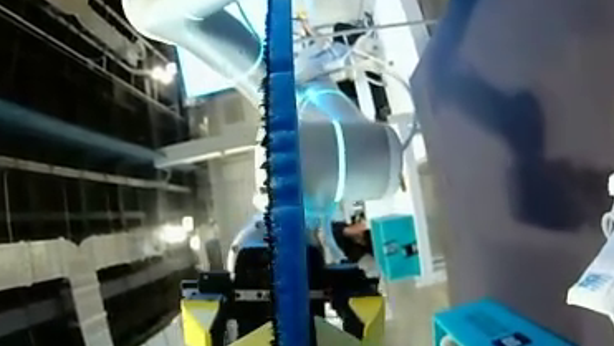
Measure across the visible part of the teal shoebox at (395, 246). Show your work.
True size ≈ 30.3 cm
Edges: (391, 215), (400, 279)
Apparent size = √((400 - 391)² + (279 - 215)²) = 65 px
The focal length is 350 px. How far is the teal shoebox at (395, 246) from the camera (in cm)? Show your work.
Depth = focal length × true size / apparent size = 350 × 30.3 / 65 = 163.2 cm
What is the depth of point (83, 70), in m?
4.899
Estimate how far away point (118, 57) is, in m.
5.714
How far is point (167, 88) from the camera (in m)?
7.299
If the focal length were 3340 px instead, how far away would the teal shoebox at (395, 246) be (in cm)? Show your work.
Depth = focal length × true size / apparent size = 3340 × 30.3 / 65 = 1557.0 cm
